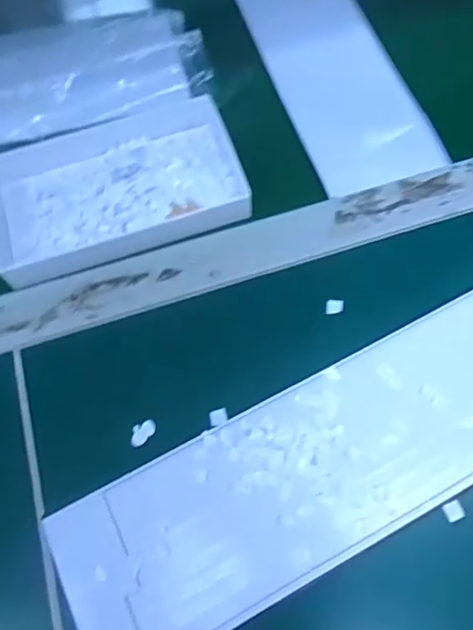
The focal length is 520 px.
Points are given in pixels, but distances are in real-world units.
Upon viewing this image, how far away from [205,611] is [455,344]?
21.1 centimetres

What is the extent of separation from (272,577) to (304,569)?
0.02m

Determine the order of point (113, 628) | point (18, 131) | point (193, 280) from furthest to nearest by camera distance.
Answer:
point (18, 131), point (193, 280), point (113, 628)

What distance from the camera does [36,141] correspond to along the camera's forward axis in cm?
39.5

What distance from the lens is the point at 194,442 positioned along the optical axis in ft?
1.01

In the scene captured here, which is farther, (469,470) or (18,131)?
(18,131)

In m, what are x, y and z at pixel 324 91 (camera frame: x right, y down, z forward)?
(0.071, -0.181, 0.417)

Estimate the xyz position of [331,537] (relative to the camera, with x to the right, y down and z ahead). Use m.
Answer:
(0.052, 0.121, 0.282)

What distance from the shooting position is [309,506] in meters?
0.29

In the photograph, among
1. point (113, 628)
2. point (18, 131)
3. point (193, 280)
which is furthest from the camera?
point (18, 131)

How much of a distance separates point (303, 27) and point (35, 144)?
244 mm

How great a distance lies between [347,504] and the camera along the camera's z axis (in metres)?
0.29

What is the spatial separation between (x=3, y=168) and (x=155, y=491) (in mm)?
258

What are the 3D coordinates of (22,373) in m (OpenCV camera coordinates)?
(-0.137, 0.037, 0.335)

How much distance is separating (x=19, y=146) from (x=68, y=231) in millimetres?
80

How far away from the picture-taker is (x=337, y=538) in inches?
11.10

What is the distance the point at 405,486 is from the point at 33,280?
269mm

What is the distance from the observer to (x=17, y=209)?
384 millimetres

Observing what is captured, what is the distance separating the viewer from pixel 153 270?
0.36m

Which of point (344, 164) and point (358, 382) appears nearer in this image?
point (358, 382)

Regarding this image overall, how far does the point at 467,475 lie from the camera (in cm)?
28.9

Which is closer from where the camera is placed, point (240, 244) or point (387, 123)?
point (240, 244)

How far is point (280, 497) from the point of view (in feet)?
0.95
